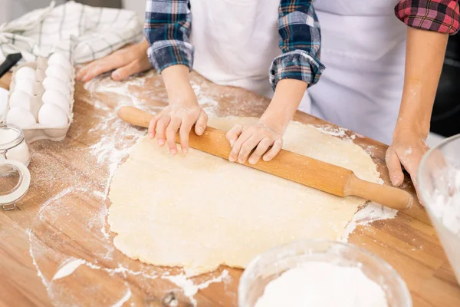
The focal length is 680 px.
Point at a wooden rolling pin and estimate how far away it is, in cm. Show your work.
Location: (290, 166)
Opposite edges: (118, 113), (410, 203)
Size in pixels = sqrt((410 - 118)^2 + (203 - 113)^2) = 306 px
True size: about 40.8 cm
Depth = focal length * true size / size in pixels = 680 * 40.8 / 306 = 90.7 cm
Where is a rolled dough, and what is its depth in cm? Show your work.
Location: (225, 203)
Opposite edges: (108, 219), (377, 182)
Size in pixels = sqrt((377 - 108)^2 + (219 - 182)^2) = 272 px
True size: about 35.7 cm
Depth = focal length * true size / size in pixels = 680 * 35.7 / 272 = 89.3 cm
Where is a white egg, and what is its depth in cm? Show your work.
Location: (52, 116)
Opposite edges: (39, 110), (67, 123)
Size in pixels = sqrt((67 - 39)^2 + (123 - 110)^2) = 31 px
True size: about 4.5 cm
Depth = focal length * true size / size in pixels = 680 * 4.5 / 31 = 98.7 cm
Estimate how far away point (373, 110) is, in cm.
123.5
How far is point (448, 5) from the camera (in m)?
0.98
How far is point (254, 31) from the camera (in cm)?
112.8
